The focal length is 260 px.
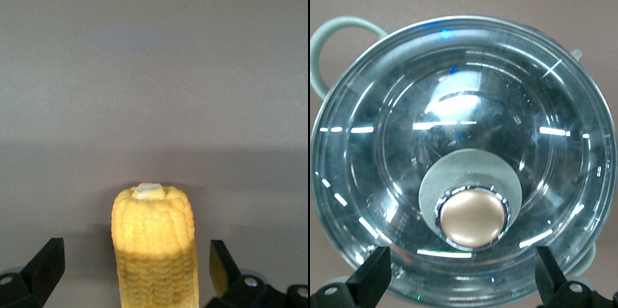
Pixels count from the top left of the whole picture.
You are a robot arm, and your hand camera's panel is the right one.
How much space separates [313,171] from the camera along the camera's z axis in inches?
7.88

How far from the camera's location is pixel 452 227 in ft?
0.485

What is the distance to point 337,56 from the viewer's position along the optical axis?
30.9 centimetres

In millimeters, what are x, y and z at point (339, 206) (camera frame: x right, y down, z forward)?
(-103, 44, 216)

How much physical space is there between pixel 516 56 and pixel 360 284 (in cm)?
18.1

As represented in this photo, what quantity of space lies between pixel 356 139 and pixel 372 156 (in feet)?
0.069

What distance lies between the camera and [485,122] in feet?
0.780

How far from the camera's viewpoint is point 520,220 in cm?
25.2

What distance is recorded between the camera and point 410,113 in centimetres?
22.8

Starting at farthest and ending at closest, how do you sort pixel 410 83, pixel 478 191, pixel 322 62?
1. pixel 322 62
2. pixel 410 83
3. pixel 478 191

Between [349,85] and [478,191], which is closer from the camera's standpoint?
[478,191]

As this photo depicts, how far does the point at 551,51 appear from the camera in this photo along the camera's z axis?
18.7cm

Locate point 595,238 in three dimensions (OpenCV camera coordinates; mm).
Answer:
(120, 77, 224)

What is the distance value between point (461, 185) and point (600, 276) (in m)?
0.376

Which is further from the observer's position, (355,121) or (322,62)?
(322,62)

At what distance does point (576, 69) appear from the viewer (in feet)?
0.625

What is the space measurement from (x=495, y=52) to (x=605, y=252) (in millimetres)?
358
